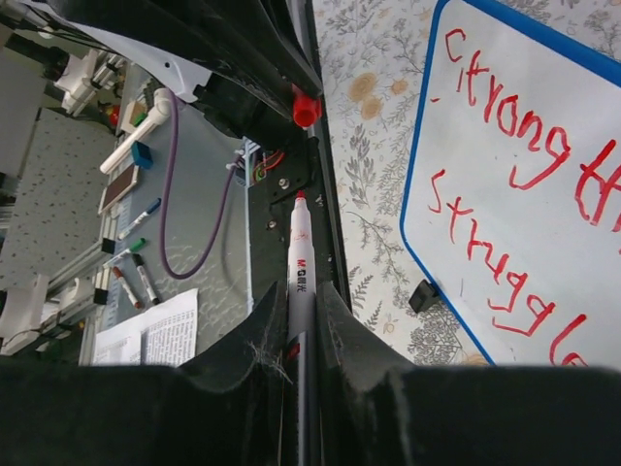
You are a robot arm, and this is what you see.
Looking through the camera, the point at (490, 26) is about 20.8 centimetres away.
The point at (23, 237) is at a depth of 198.0 centimetres.
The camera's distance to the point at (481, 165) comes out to 24.6 centimetres.
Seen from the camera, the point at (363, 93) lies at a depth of 51.1 centimetres.
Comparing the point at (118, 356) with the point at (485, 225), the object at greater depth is the point at (118, 356).
